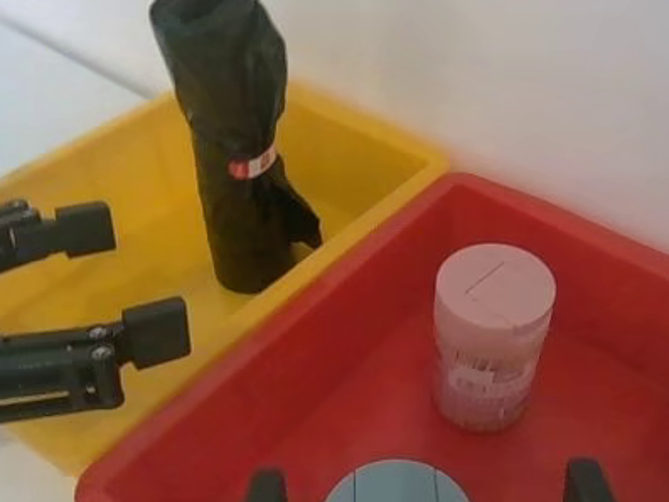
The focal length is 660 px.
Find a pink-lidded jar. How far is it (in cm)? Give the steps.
Position in the image: (494, 299)
Edge pixels: (435, 337), (545, 337)
Size in pixels = 545 − 435 = 110 px
Real size ≈ 4.5 cm
Distance = focal length × real size / size in pixels = 660 × 4.5 / 110 = 27.0 cm
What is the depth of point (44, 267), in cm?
37.4
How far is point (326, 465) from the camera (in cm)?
31.2
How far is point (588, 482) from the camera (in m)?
0.17
